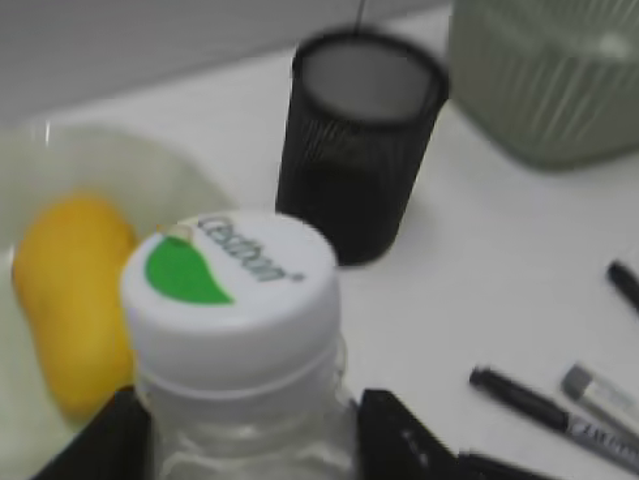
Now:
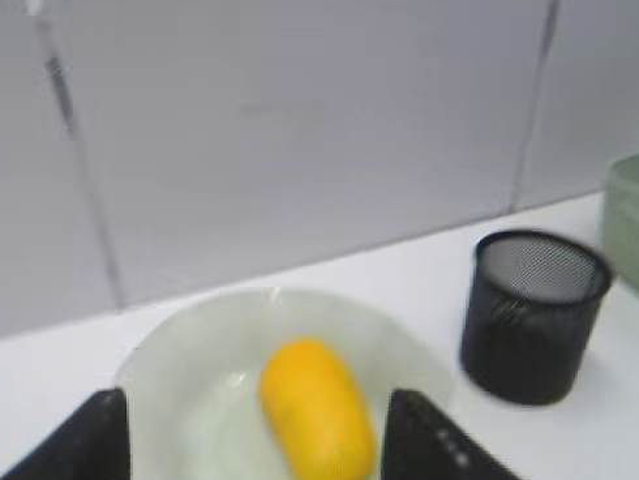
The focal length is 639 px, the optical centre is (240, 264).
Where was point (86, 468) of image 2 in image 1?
on the gripper
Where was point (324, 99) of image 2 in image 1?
out of view
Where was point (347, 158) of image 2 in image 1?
out of view
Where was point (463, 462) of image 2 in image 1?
on the gripper
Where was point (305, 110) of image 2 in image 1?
out of view
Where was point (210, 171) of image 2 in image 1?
out of view
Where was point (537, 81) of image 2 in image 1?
out of view
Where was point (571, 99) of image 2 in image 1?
out of view
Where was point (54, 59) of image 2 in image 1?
out of view
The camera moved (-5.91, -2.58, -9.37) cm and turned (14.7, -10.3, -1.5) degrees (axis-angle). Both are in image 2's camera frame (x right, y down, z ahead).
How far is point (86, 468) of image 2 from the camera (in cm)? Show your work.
Match in image 1: it moves with the camera, so can't triangulate
Estimated depth ≈ 9.3 cm
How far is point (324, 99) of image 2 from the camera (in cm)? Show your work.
Match in image 1: out of view, so can't triangulate
Estimated depth ≈ 49.0 cm
